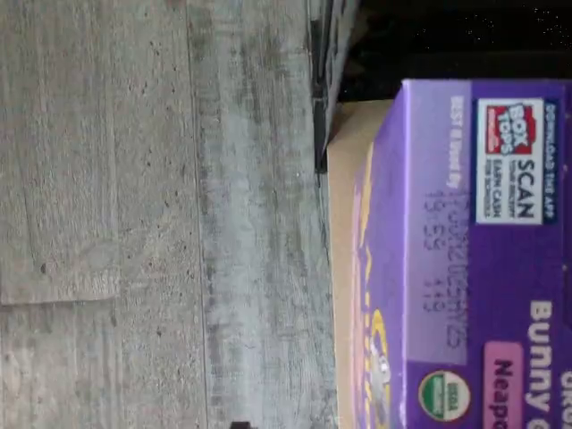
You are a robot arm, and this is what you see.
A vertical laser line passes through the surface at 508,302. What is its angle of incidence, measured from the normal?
5 deg
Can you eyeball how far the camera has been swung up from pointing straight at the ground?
3 deg
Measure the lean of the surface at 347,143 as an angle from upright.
82 deg
